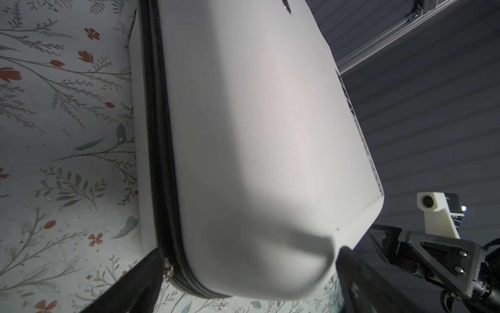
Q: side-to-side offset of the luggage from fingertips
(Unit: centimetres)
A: Right by 0.6 cm
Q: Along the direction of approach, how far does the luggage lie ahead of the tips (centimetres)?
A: 0.7 cm
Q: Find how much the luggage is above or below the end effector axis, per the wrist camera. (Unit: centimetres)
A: Up by 3.7 cm
